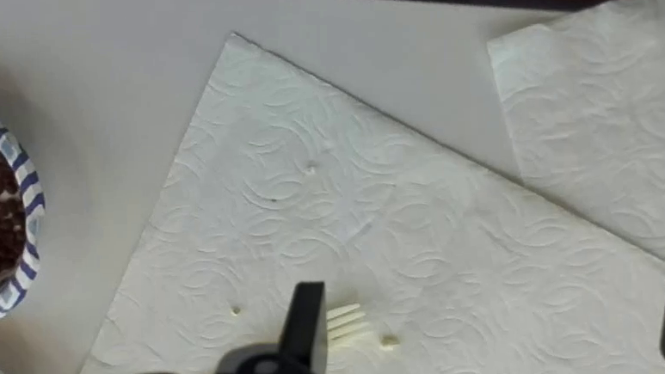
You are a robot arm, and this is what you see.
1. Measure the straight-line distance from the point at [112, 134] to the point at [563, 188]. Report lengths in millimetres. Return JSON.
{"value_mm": 289}
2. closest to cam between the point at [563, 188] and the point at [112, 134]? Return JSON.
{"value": "point at [563, 188]"}
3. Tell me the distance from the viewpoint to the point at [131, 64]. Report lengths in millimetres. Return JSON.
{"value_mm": 422}
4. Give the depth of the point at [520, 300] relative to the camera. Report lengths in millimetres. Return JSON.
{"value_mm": 370}
